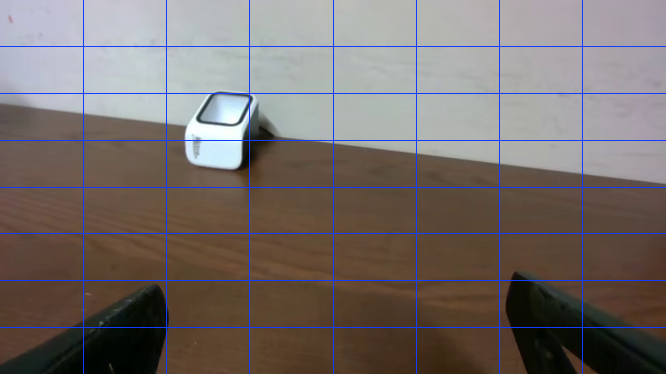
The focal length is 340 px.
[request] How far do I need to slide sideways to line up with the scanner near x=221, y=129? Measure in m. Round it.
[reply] Left 0.16 m.
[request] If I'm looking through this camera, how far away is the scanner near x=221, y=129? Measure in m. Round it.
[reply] 0.47 m.
